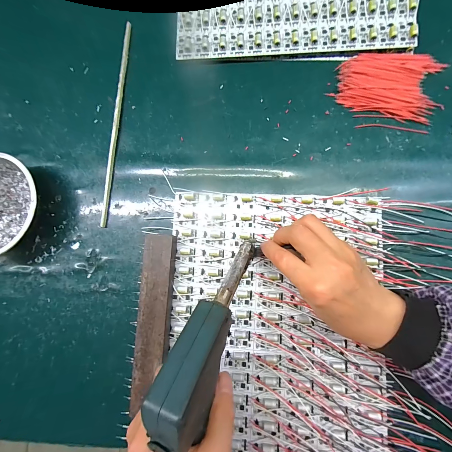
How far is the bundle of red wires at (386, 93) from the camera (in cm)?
28.7
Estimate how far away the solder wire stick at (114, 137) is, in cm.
31.8
